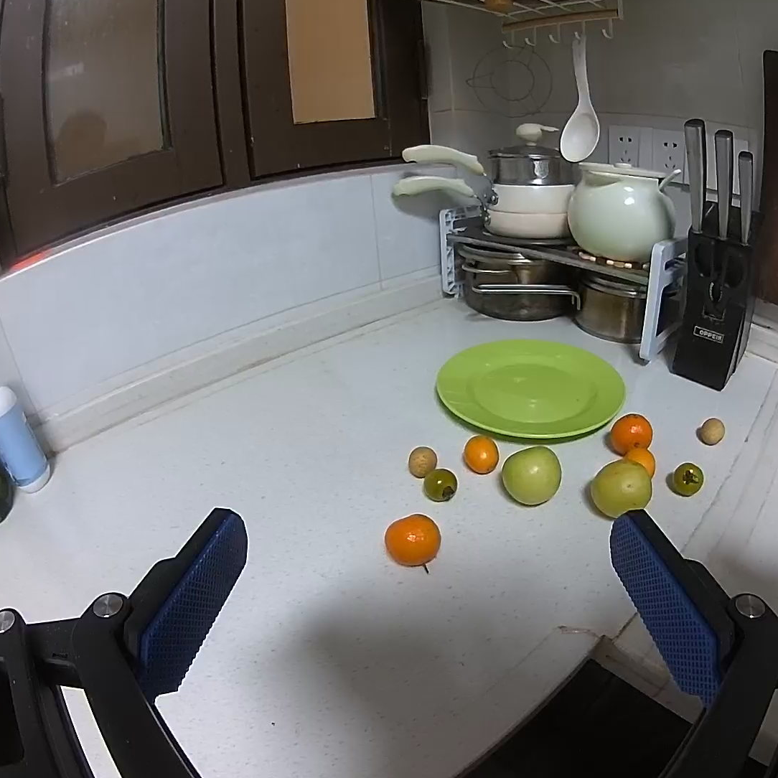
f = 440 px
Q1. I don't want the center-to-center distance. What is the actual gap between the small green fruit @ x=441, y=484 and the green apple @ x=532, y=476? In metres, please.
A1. 0.039

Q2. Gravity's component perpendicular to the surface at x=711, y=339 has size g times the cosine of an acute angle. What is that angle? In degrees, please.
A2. 81

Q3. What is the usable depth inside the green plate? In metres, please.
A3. 0.015

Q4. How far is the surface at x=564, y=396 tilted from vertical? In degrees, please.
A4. 88

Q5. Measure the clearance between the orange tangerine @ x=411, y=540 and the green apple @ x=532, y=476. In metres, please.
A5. 0.072

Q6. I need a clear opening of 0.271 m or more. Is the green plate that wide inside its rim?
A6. no

